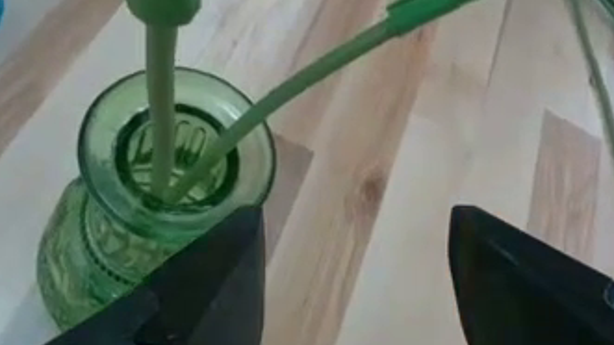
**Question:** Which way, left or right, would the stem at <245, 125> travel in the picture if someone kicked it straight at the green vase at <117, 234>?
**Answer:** left

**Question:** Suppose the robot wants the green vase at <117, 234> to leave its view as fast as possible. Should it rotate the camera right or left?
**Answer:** right

